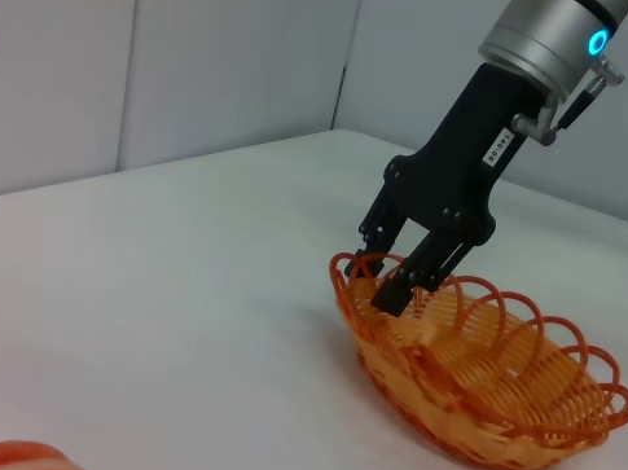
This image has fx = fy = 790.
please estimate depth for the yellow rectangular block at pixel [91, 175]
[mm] I don't see any yellow rectangular block in this image.
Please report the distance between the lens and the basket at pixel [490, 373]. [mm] That's 436 millimetres.
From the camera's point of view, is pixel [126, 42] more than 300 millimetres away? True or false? true
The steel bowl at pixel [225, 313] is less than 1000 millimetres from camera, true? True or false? I'd need a view that shows the steel bowl, and this one doesn't.
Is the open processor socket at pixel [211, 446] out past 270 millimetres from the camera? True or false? I can't see the open processor socket here.
